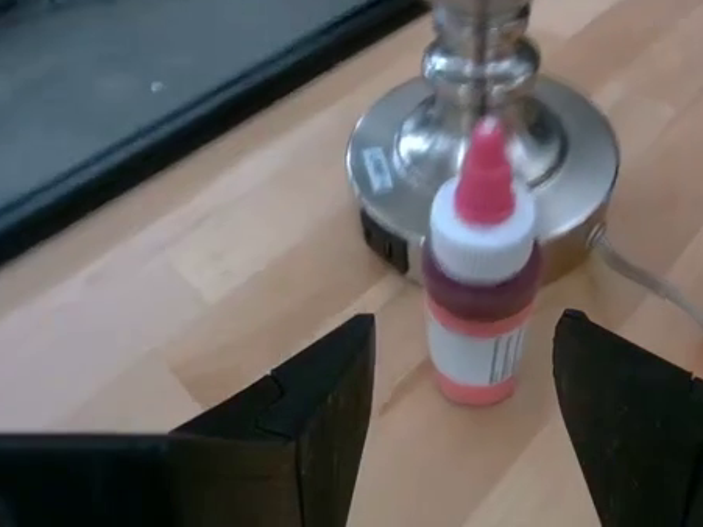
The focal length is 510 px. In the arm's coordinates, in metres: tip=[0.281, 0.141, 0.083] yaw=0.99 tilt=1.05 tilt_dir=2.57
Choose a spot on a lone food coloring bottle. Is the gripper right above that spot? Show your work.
Lone food coloring bottle: pixel (479, 286)
Spot straight below the gripper: (456, 471)
Gap right in the picture ~ 0.006 m
Gap up in the picture ~ 0.025 m
Picture right, in the arm's axes = (cos(yaw), sin(yaw)) = (cos(0.99), sin(0.99)) = (0.549, 0.836)
Picture up, in the arm's axes = (-sin(yaw), cos(yaw)) = (-0.836, 0.549)
Move = gap right * picture right + gap up * picture up = 0.006 * (0.549, 0.836) + 0.025 * (-0.836, 0.549) = (-0.018, 0.019) m
Target = tip + move = (0.281, 0.141) + (-0.018, 0.019) = (0.263, 0.160) m
Distance to move = sqrt((-0.018)**2 + 0.019**2) = 0.026 m
Lined up (within 0.02 m)? 0.026 >= 0.02, so no
